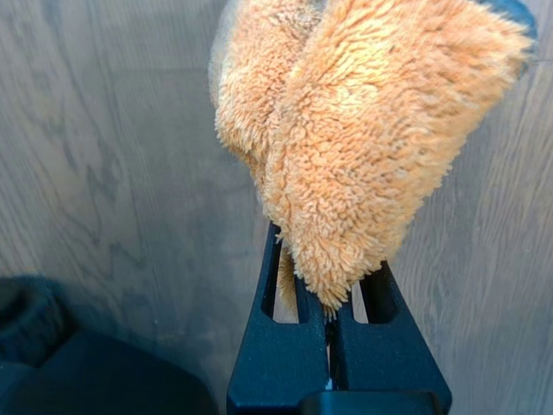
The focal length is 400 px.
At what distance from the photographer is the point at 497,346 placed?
52.5 centimetres

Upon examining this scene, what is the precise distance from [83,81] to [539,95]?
45.8 cm

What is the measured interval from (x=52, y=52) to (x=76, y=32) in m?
0.032

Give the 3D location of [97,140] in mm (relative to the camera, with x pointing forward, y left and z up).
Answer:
(420, 190, 71)

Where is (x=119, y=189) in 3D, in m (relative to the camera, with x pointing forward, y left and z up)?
(0.442, 0.176, 0.020)

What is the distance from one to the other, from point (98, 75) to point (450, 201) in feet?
1.294

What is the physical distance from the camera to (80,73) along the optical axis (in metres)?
0.393

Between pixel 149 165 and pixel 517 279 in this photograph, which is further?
pixel 517 279

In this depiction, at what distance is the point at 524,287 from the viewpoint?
0.486m

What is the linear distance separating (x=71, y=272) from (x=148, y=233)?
11.8 cm

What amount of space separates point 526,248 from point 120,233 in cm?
48.3

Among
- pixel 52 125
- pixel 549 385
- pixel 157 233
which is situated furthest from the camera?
pixel 549 385

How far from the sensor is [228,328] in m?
0.520

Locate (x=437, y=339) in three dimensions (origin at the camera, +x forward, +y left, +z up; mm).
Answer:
(524, -216, -177)

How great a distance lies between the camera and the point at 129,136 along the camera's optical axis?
41.8 cm

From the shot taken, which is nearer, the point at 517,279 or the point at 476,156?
the point at 476,156

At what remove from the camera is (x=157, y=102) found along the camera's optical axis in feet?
1.320

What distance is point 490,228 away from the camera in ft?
1.487

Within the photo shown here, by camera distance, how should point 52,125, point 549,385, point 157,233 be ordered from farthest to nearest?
point 549,385, point 157,233, point 52,125

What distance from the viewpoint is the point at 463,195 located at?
437 mm

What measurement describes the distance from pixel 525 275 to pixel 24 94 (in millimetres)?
601

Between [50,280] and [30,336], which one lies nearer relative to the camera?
[30,336]

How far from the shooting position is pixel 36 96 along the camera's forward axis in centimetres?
40.3
